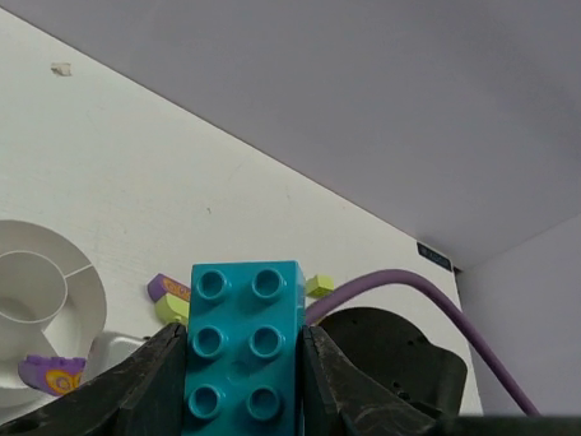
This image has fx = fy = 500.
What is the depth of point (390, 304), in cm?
87.6
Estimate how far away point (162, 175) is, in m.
0.685
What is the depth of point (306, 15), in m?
0.637
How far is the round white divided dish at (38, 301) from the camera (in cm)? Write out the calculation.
Physical span: about 15.7 cm
Edge pixels: (6, 221), (6, 406)
Span in the image = 406 - 221 = 185 px
Depth = focal length * physical span / span in the image = 500 * 15.7 / 185 = 42.4 cm
